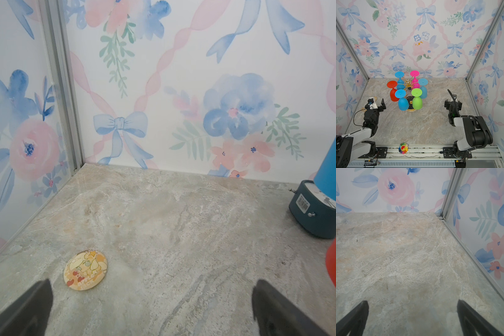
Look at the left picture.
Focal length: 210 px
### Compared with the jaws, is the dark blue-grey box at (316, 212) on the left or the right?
The dark blue-grey box at (316, 212)? right.

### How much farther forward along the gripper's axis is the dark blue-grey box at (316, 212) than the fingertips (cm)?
It's 20.6 cm.

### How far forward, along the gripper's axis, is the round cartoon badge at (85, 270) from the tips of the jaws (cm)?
Roughly 13.7 cm ahead of the tips.

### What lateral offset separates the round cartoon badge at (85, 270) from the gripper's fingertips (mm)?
That's 87 mm to the left.

